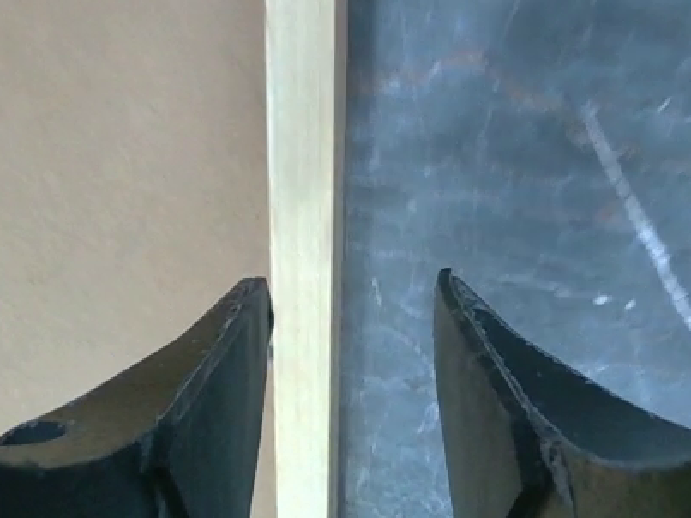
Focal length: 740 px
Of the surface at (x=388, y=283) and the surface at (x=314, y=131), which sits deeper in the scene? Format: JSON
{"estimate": "surface at (x=388, y=283)"}
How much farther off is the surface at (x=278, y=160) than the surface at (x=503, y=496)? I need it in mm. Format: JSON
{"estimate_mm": 94}
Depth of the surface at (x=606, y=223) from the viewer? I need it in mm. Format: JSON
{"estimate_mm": 177}
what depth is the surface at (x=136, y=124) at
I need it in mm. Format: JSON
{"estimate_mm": 180}
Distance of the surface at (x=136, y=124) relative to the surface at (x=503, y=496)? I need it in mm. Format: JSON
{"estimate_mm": 135}
